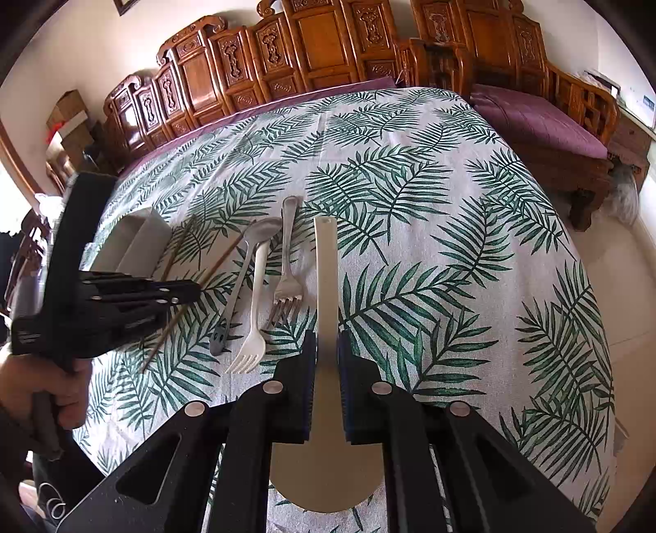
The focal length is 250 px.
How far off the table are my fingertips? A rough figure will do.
52 mm
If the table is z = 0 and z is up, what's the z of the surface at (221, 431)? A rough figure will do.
104 mm
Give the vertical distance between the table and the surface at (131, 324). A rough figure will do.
98 mm
